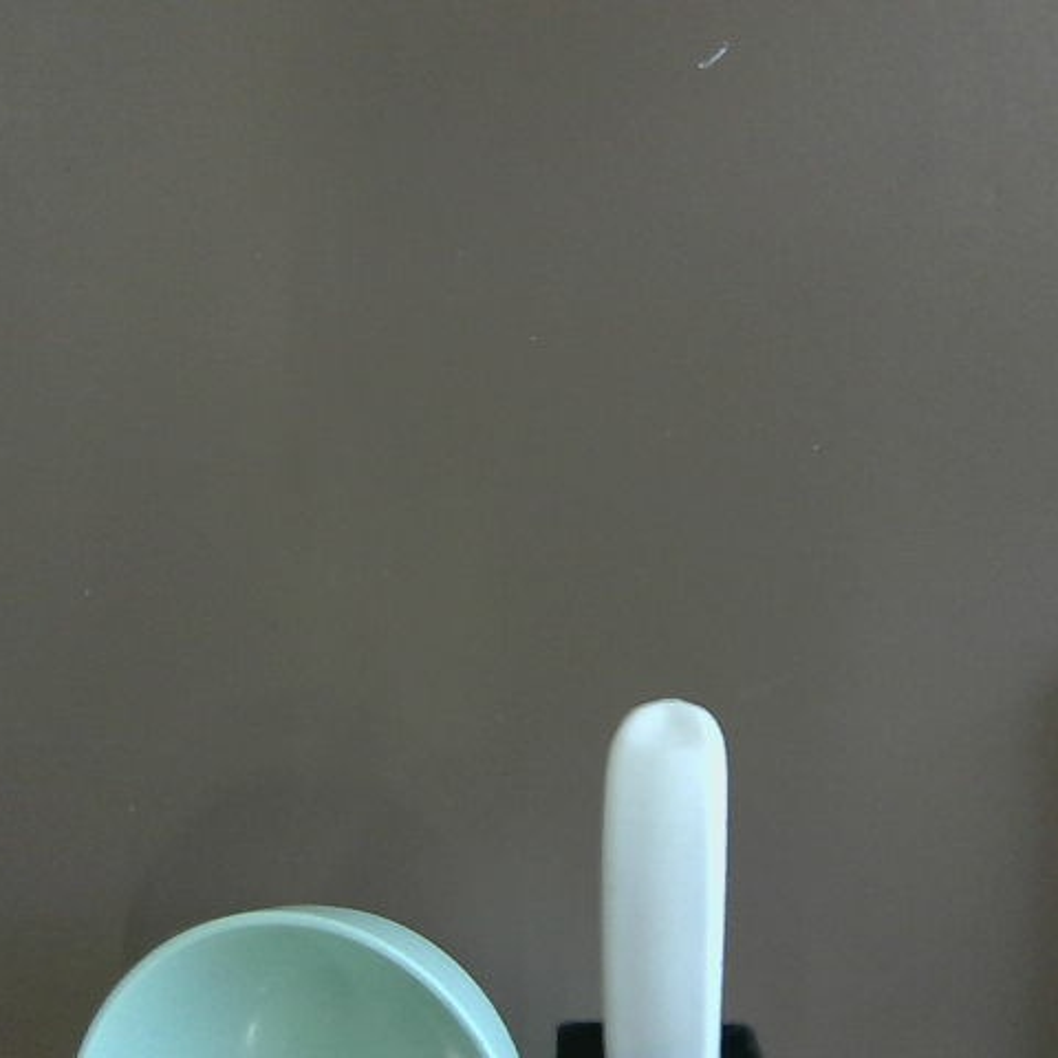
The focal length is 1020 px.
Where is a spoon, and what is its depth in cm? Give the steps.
Pixel: (668, 884)
Opposite edges: (602, 878), (726, 878)
Size in the image = 726 - 602 = 124 px
Real size ≈ 1.8 cm
Depth = focal length · real size / size in the image = 1020 · 1.8 / 124 = 14.8 cm
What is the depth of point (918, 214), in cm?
30.0
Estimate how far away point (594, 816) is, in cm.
31.0
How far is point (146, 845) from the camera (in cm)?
34.2
